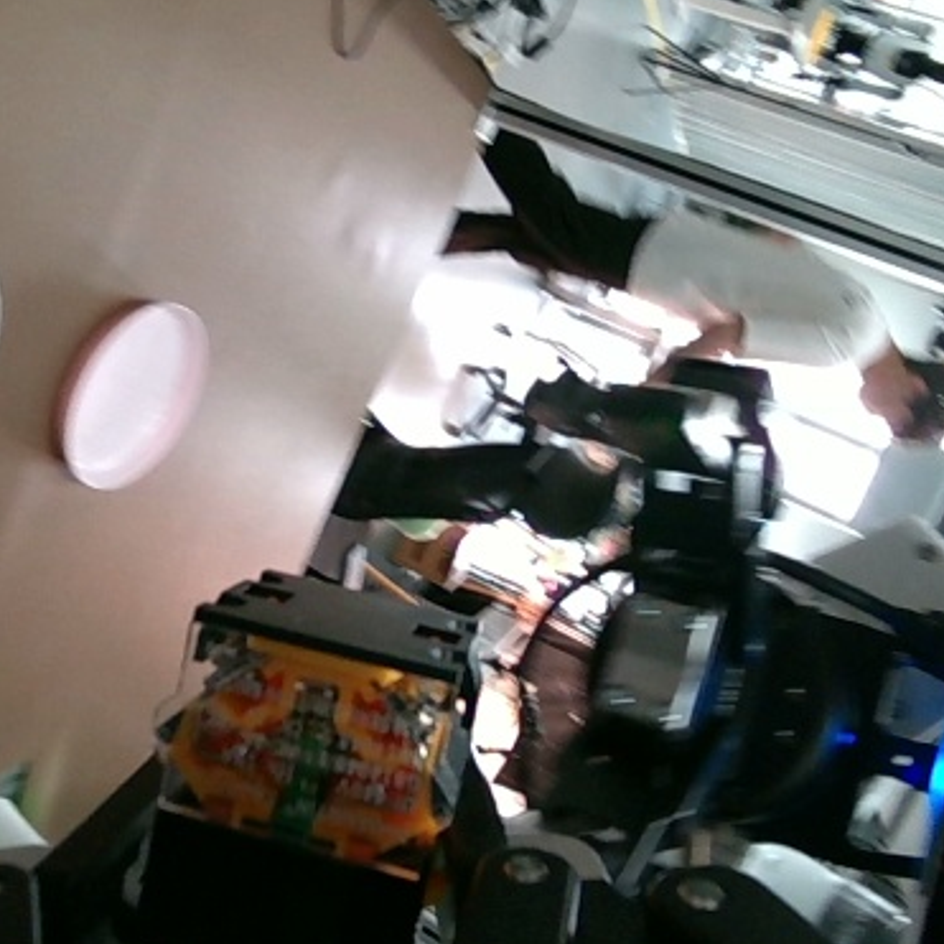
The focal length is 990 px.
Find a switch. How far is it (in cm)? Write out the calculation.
Location: (309, 746)
Opposite edges: (200, 691), (467, 755)
Apparent size = sqrt((467 - 200)^2 + (755 - 691)^2) = 275 px
Actual size: about 3.3 cm
Depth = focal length * actual size / apparent size = 990 * 3.3 / 275 = 11.9 cm
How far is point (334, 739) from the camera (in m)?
0.11
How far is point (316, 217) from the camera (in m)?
1.13
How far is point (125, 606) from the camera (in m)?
1.11
